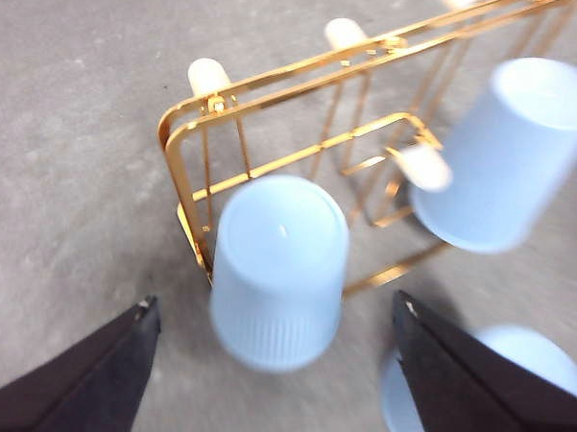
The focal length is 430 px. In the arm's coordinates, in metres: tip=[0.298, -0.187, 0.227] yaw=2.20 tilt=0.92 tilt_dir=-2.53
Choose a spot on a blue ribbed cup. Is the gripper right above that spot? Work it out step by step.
Blue ribbed cup: pixel (281, 252)
Going straight down, the gripper lands at: (273, 407)
Gap right in the image ≈ 0.003 m
Gap up in the image ≈ 0.041 m
Image right, in the arm's axes = (cos(yaw), sin(yaw)) = (cos(2.20), sin(2.20)) = (-0.589, 0.808)
Image up, in the arm's axes = (-sin(yaw), cos(yaw)) = (-0.808, -0.589)
Move = gap right · image right + gap up · image up = 0.003 · (-0.589, 0.808) + 0.041 · (-0.808, -0.589) = (-0.035, -0.022) m
Goal = tip + move = (0.298, -0.187) + (-0.035, -0.022) = (0.263, -0.209) m
Length of the move = √((-0.035)² + (-0.022)²) = 0.041 m
Lined up (within 0.02 m)? 0.041 ≥ 0.02, so no
